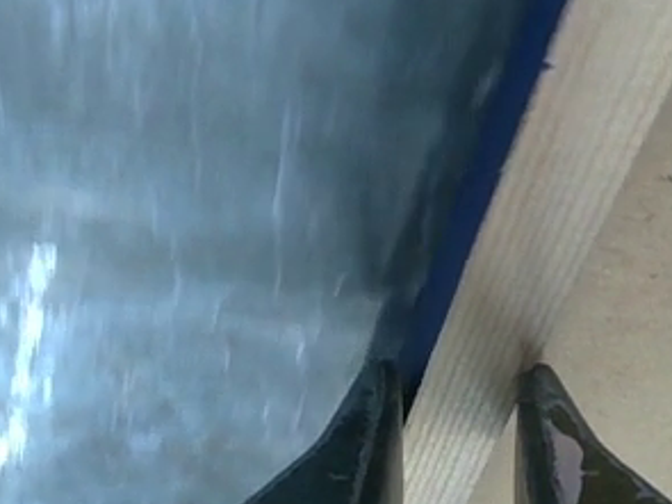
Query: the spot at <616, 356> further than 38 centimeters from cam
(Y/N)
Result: N.
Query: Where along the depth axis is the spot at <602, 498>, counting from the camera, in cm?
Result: Approx. 9.0 centimeters.
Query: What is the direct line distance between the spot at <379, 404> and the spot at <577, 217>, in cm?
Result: Approx. 3.8 centimeters.
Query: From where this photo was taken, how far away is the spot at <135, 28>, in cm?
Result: Approx. 12.7 centimeters.
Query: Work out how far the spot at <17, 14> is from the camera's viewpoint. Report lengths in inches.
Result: Approx. 5.0 inches.
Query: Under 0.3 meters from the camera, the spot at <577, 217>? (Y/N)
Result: Y.
